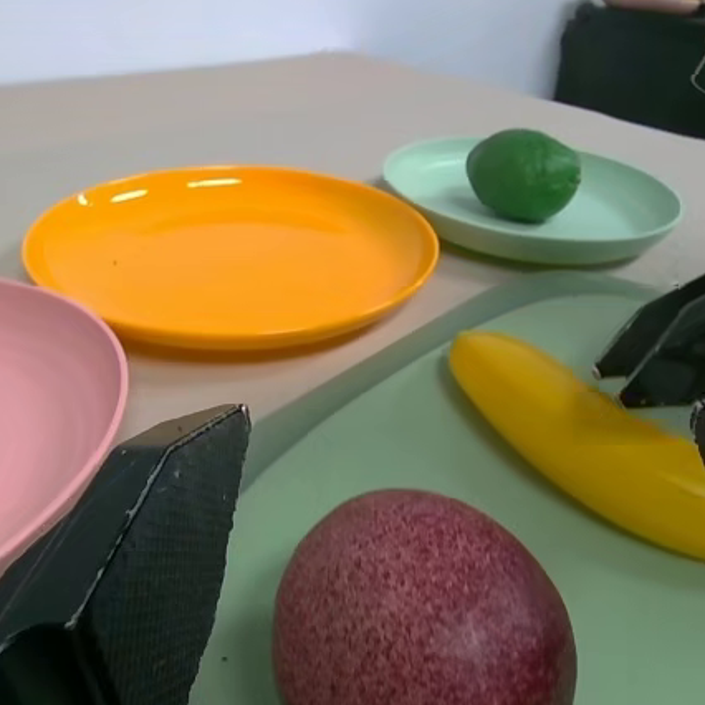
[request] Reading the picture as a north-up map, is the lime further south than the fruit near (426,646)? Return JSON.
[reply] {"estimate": "no"}
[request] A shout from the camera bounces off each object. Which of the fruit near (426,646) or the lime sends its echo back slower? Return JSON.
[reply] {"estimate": "the lime"}
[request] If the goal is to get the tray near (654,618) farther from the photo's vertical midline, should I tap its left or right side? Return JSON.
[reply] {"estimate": "left"}
